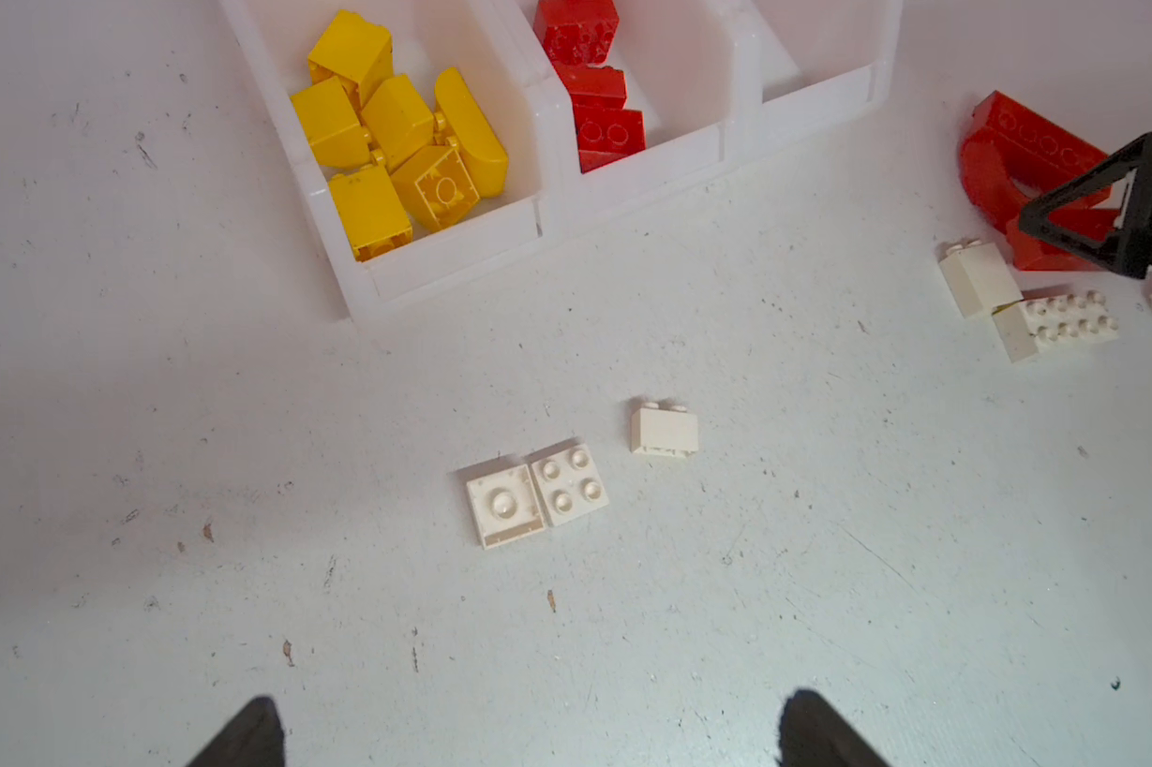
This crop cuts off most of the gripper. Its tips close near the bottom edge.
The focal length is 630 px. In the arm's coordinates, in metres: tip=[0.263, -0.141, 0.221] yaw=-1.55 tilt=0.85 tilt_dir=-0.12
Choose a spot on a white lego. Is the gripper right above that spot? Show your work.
White lego: pixel (1046, 323)
Where the gripper would land: (441, 679)
Gap right in the picture ≈ 0.360 m
Gap up in the picture ≈ 0.184 m
Picture right, in the arm's axes = (cos(yaw), sin(yaw)) = (cos(-1.55), sin(-1.55)) = (0.021, -1.000)
Picture up, in the arm's axes = (-sin(yaw), cos(yaw)) = (1.000, 0.021)
Move = gap right × picture right + gap up × picture up = 0.360 × (0.021, -1.000) + 0.184 × (1.000, 0.021) = (0.192, -0.356) m
Target = tip + move = (0.263, -0.141) + (0.192, -0.356) = (0.455, -0.497) m
Length of the move = √(0.192² + (-0.356)²) = 0.404 m
Lined up (within 0.02 m)? 0.404 ≥ 0.02, so no
